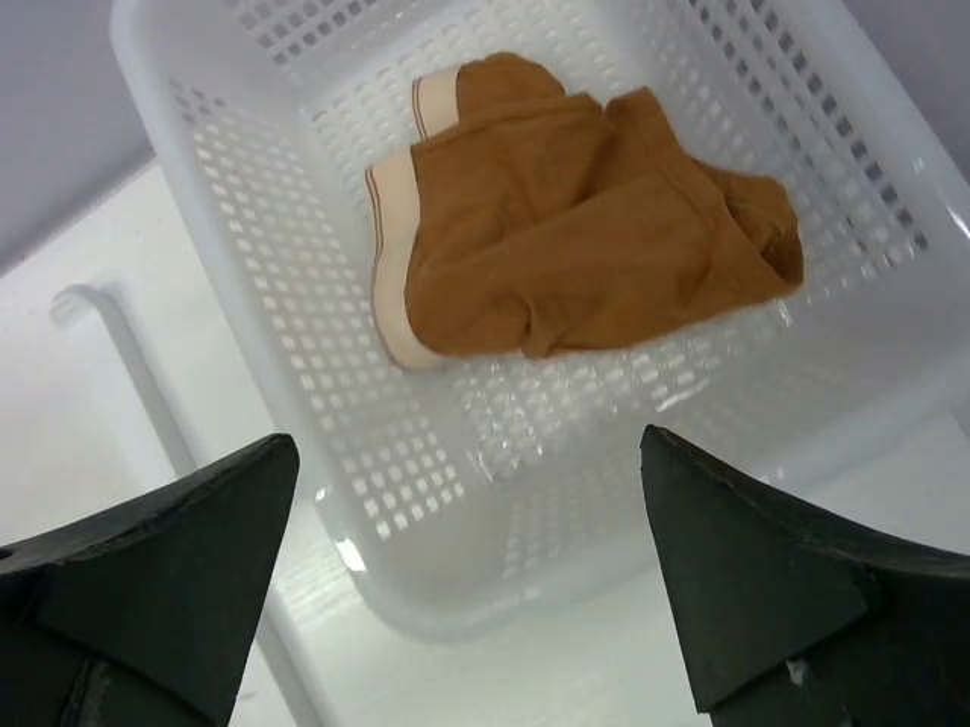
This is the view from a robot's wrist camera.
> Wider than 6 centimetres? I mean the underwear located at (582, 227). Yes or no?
Yes.
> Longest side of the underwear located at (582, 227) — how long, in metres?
0.202
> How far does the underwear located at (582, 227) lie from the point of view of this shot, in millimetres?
280
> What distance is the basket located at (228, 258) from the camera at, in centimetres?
26.4
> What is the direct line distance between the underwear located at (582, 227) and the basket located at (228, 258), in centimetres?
16.1
